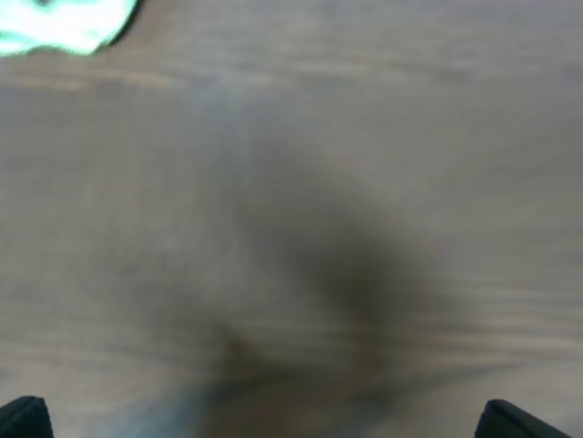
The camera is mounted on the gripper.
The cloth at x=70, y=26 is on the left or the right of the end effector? Left
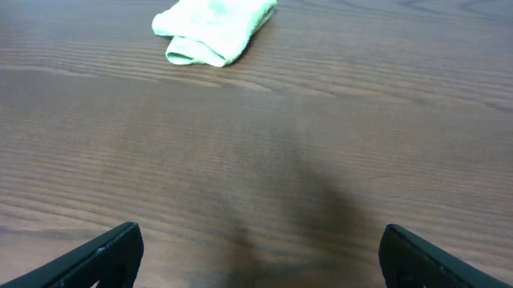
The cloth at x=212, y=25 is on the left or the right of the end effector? Left
